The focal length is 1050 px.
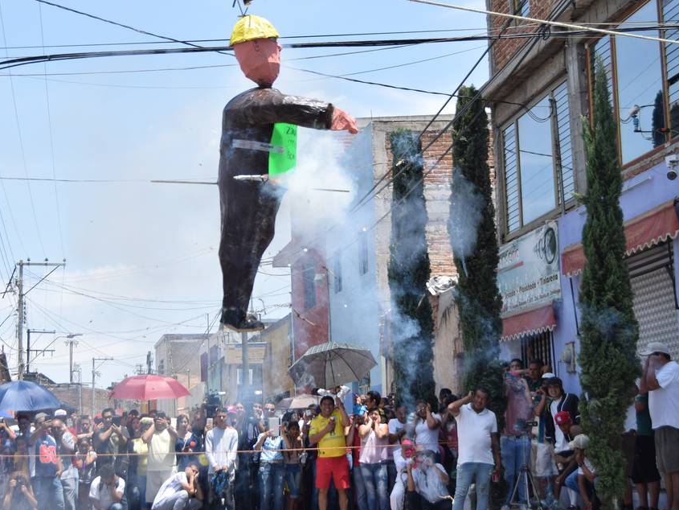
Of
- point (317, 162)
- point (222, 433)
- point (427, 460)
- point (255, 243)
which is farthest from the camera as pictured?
point (222, 433)

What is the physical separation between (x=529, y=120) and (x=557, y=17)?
2.91 metres

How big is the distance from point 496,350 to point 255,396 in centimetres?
686

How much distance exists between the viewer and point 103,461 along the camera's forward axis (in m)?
16.0

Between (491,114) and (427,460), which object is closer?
(427,460)

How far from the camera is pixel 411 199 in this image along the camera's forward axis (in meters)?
17.5

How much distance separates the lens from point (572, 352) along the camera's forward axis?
16388mm

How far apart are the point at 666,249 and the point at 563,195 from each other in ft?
11.8

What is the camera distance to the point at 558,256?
667 inches

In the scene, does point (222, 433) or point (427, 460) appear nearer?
point (427, 460)

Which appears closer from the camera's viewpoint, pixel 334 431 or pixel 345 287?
pixel 334 431

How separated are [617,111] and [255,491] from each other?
7927 millimetres

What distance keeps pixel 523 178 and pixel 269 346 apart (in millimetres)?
13864

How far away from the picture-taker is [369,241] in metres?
26.2

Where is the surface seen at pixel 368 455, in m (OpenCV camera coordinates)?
(0.42, 2.92, 15.27)

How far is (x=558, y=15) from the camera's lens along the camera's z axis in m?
16.1

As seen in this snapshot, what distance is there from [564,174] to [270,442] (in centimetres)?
641

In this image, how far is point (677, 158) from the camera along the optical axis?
497 inches

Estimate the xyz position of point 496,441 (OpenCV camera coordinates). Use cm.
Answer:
(215, 255, 1444)

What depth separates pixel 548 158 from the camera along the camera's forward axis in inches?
705

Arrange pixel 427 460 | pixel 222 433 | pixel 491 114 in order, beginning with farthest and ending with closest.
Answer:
pixel 491 114, pixel 222 433, pixel 427 460

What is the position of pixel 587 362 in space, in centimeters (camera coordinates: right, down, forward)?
(276, 119, 1177)

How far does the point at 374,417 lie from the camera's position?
51.0 ft
